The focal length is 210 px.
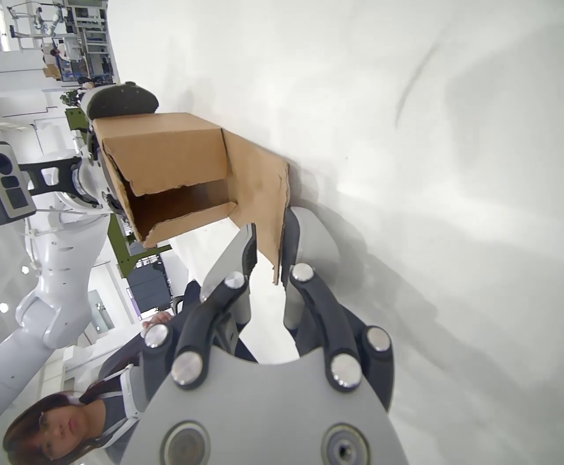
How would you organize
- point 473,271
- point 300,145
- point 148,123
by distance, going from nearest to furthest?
point 473,271, point 300,145, point 148,123

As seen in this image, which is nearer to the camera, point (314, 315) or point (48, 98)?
point (314, 315)

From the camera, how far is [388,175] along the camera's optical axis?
2.74 inches

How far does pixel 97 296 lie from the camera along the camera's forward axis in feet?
15.405

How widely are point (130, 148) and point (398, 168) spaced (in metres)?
0.135

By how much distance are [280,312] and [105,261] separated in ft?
19.961

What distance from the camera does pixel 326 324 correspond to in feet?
0.216

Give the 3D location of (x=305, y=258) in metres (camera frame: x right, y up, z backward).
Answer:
(0.013, -0.016, -0.092)

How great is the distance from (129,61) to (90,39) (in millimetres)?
5468

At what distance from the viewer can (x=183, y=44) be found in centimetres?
16.5

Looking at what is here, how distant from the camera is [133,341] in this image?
2.673 ft

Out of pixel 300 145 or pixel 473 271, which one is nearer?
pixel 473 271

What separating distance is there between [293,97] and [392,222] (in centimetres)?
6.8

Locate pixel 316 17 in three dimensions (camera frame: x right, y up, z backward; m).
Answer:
(0.015, 0.074, -0.071)

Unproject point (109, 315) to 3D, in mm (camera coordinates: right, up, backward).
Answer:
(-3920, -2200, -4810)

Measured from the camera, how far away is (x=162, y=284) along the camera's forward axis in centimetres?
428.8

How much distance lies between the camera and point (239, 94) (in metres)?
0.126

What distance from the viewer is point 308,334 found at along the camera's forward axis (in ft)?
0.243

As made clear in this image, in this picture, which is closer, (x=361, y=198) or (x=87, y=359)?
(x=361, y=198)

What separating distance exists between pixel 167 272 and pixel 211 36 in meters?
4.952

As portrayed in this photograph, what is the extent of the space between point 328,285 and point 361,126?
65 millimetres

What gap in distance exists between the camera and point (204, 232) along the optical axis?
305 millimetres

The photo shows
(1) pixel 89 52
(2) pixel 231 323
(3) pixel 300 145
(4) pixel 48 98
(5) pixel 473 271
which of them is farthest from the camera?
(4) pixel 48 98
